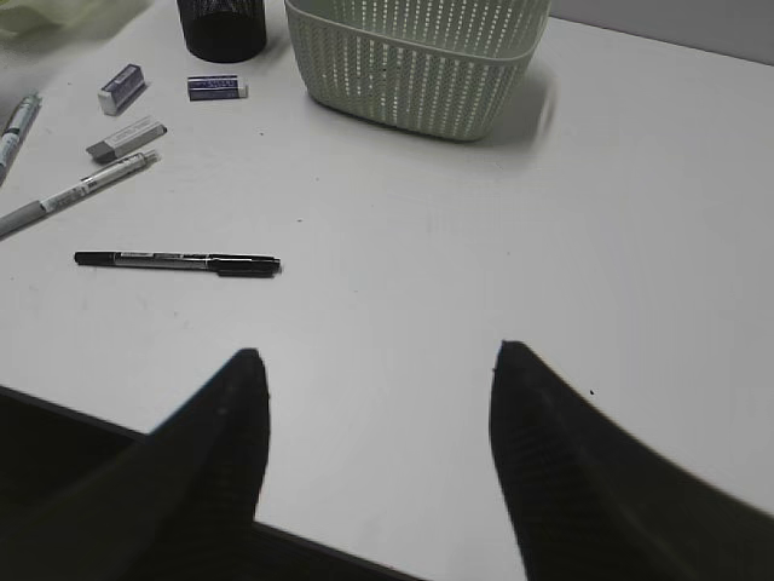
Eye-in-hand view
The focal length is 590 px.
Q: Shift the hand to face the basket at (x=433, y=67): how much over and up or down?
A: 4.4 cm to the right and 2.6 cm up.
Q: Before grasping the black pen at (x=230, y=265), does the gripper need to go left? (yes/no)
A: Yes.
Q: Guess how far the grey pen at (x=36, y=211) is from the lens.
A: 42.2 cm.
